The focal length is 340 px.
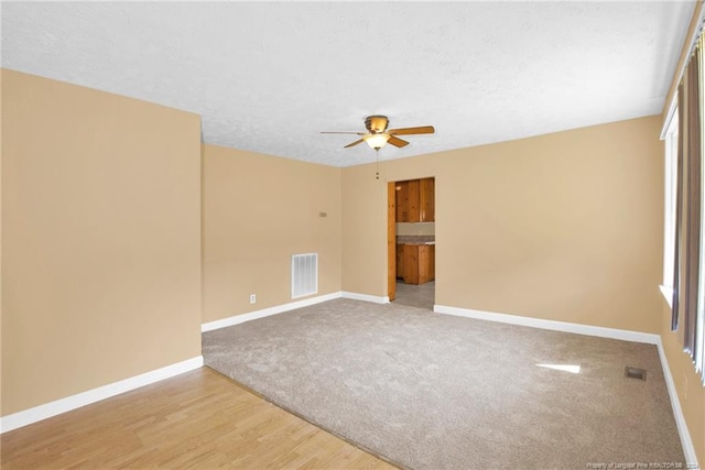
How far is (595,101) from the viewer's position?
3.00m

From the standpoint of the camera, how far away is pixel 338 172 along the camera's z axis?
19.9 ft

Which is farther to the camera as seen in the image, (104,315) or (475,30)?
(104,315)

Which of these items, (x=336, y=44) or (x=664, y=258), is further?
(x=664, y=258)

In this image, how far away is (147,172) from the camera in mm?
2832

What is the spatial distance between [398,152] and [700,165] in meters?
3.67

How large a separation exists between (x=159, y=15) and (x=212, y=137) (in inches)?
92.0

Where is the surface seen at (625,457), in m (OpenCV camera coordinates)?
(1.49, 1.22, 1.86)

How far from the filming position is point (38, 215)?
233 cm

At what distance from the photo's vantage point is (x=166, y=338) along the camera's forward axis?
2.93m

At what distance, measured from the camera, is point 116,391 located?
2.64 meters

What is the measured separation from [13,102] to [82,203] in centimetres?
73

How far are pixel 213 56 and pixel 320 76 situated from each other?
0.71 metres

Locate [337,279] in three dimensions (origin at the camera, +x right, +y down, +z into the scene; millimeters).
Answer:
(-266, 789, 6074)

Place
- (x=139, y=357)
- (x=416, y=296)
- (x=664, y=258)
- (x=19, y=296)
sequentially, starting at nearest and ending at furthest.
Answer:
(x=19, y=296) → (x=139, y=357) → (x=664, y=258) → (x=416, y=296)

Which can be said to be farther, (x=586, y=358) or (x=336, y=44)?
(x=586, y=358)

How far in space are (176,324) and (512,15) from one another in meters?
3.30

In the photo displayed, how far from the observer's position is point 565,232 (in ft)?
13.0

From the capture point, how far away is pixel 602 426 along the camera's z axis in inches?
84.0

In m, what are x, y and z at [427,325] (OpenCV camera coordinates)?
(0.98, 1.17, 4.40)

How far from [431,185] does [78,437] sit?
6.80m

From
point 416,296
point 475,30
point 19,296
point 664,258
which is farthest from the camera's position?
point 416,296

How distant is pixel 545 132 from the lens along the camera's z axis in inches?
158
